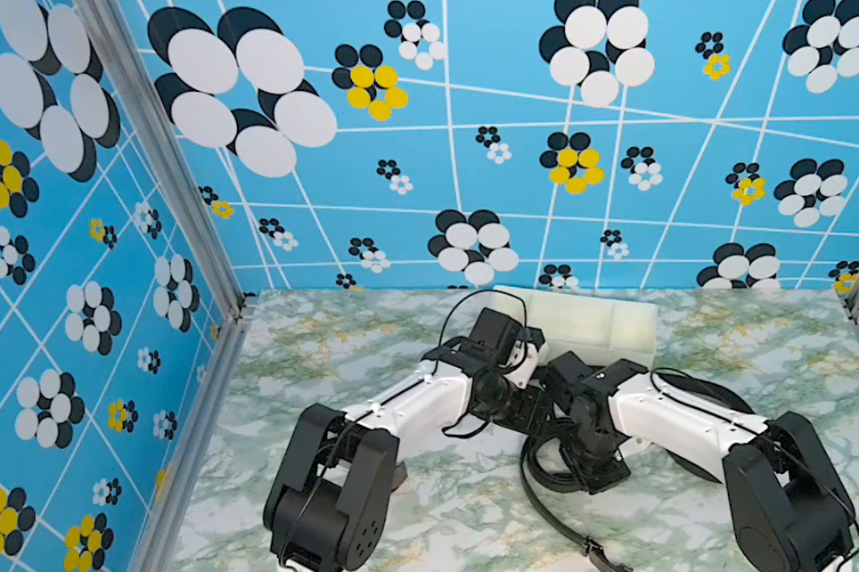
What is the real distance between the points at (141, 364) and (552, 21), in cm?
77.4
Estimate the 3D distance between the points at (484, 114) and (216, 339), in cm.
66.1
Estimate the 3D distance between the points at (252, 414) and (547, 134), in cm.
65.2
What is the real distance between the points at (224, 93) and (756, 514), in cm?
90.2
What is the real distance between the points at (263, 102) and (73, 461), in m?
0.561
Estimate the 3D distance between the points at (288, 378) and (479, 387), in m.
0.496
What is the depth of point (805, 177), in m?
1.073
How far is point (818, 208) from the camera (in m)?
1.118
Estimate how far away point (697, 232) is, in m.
1.164
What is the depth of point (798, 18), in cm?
88.0
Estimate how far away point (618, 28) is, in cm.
89.3
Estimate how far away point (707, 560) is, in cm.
91.3
